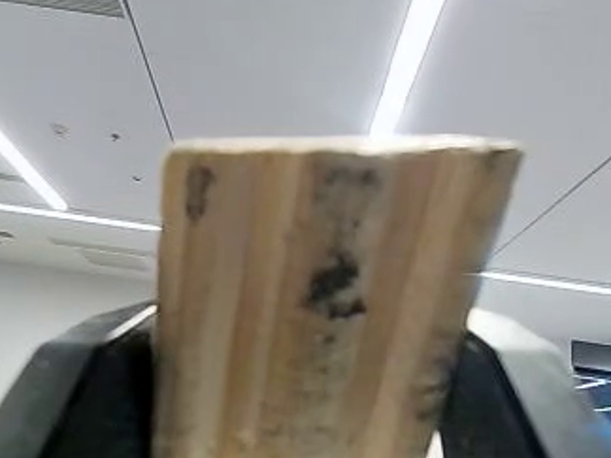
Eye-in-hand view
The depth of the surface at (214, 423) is 7.8 centimeters.
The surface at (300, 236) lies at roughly 6.9 centimeters from the camera.
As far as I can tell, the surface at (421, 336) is 7.6 centimeters from the camera.
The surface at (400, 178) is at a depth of 7.0 centimeters.
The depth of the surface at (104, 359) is 6.9 centimeters.
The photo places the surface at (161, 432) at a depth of 8.1 centimeters.
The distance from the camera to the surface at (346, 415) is 7.9 centimeters.
